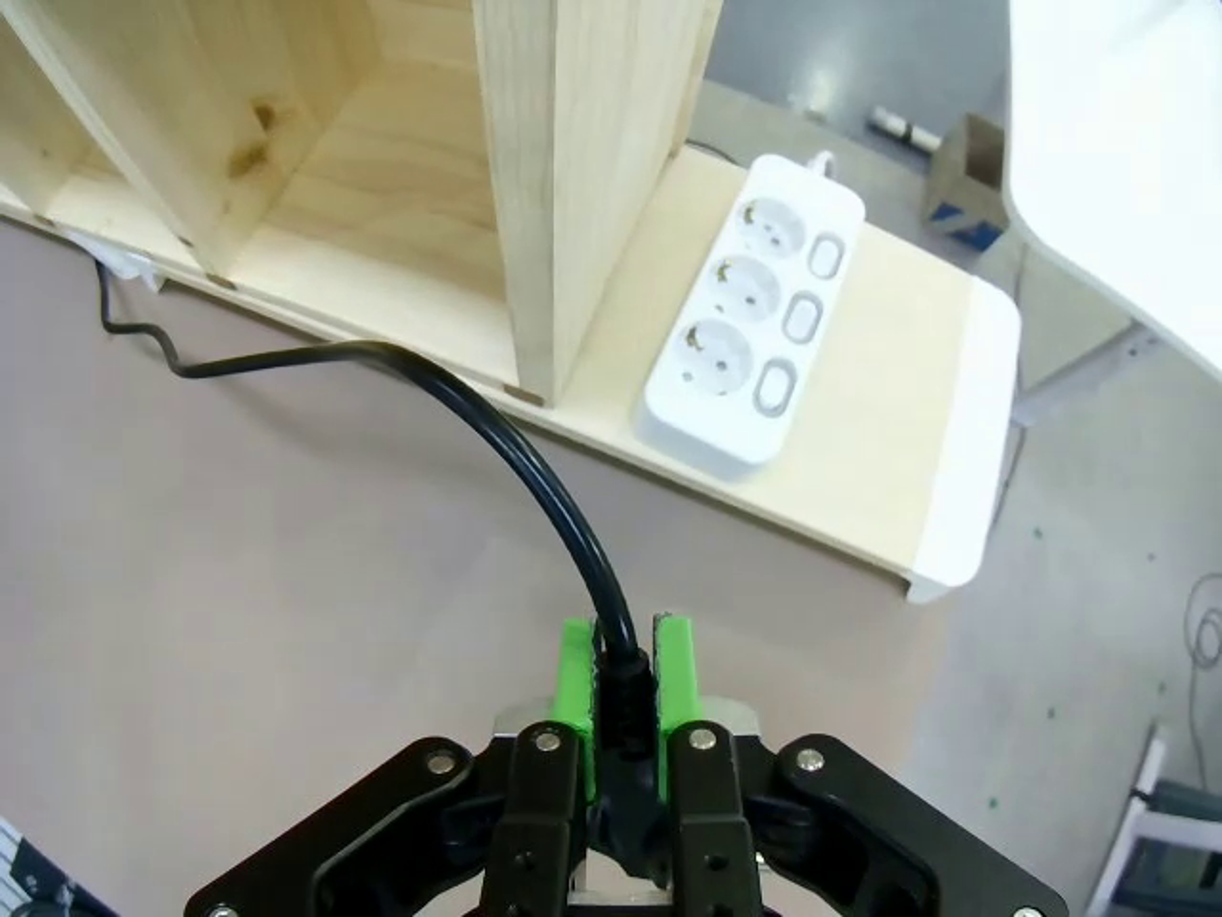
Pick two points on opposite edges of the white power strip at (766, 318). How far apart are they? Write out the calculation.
Actual size ≈ 6.7 cm
Edges: (694, 288), (821, 341)
Size in pixels = √((821 − 694)² + (341 − 288)²) = 138 px
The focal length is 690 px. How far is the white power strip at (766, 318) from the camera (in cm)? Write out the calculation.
Distance = focal length × actual size ÷ size in pixels = 690 × 6.7 ÷ 138 = 33.5 cm
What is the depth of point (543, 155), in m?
0.153
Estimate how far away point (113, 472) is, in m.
0.367
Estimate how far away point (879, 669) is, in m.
0.378
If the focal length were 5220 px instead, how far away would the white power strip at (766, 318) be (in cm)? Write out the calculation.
Distance = focal length × actual size ÷ size in pixels = 5220 × 6.7 ÷ 138 = 253.4 cm
